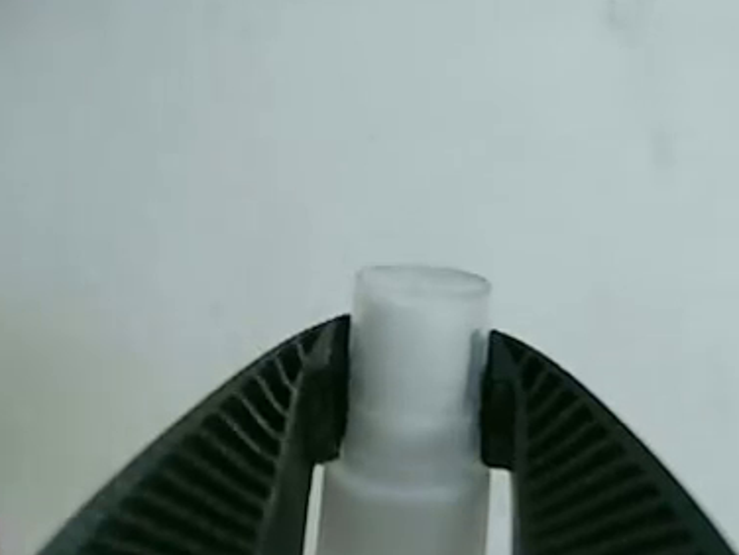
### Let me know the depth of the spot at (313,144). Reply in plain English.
From where the picture was taken, the spot at (313,144) is about 36.2 centimetres away.

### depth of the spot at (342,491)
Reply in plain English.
The distance from the camera to the spot at (342,491) is 13.5 centimetres.

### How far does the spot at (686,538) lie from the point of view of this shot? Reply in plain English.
The range from the camera to the spot at (686,538) is 9.0 centimetres.

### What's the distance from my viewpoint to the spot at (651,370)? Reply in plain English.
In this image, the depth of the spot at (651,370) is roughly 33.3 centimetres.

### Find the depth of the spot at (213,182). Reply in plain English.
Relative to the camera, the spot at (213,182) sits at a depth of 35.9 centimetres.

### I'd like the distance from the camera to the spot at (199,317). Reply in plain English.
In camera coordinates, the spot at (199,317) has a depth of 34.0 centimetres.

